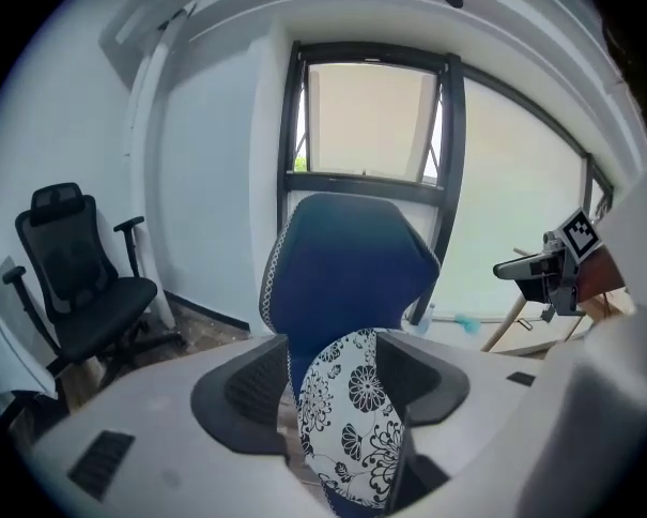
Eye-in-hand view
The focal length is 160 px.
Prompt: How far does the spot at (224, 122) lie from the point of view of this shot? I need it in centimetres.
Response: 49.2

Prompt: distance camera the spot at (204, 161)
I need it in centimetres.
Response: 56.7

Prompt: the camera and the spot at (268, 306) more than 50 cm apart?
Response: No

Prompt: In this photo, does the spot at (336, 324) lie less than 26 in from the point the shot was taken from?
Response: Yes

